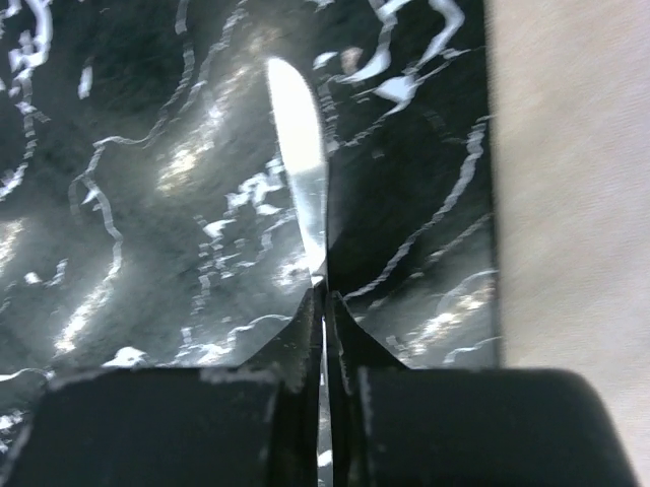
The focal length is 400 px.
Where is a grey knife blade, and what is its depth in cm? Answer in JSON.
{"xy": [291, 100], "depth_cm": 12.8}
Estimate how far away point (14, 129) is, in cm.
15.1
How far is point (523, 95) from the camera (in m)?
0.11
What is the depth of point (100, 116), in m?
0.14
